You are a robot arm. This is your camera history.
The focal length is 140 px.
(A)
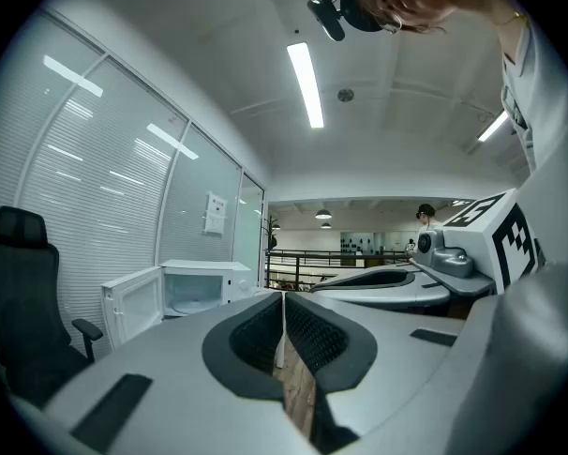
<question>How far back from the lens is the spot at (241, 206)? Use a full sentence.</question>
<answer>Seen from the camera, the spot at (241, 206) lies at a depth of 215cm.</answer>
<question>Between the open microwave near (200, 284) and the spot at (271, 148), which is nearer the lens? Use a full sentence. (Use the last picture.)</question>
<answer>Of the spot at (271, 148) and the open microwave near (200, 284), the shallower in depth is the open microwave near (200, 284).</answer>
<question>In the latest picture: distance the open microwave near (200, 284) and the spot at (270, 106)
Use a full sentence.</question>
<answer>The Euclidean distance from the open microwave near (200, 284) to the spot at (270, 106) measures 250cm.</answer>
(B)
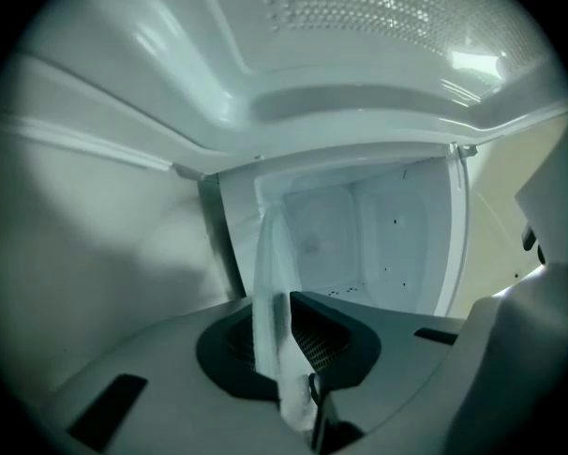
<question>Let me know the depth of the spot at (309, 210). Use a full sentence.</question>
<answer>The distance from the camera to the spot at (309, 210) is 35cm.</answer>
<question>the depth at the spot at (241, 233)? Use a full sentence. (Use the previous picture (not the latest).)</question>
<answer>Looking through the camera, the spot at (241, 233) is about 215cm away.</answer>
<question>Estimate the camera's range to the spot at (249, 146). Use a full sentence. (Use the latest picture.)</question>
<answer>The depth of the spot at (249, 146) is 7cm.</answer>
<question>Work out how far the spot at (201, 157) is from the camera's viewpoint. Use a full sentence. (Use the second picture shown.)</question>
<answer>In camera coordinates, the spot at (201, 157) has a depth of 6cm.</answer>
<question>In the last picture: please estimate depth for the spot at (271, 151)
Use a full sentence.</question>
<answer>The spot at (271, 151) sits 8cm from the camera.</answer>
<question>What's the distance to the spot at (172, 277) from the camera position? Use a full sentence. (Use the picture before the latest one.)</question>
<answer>The z-distance from the camera to the spot at (172, 277) is 68cm.</answer>
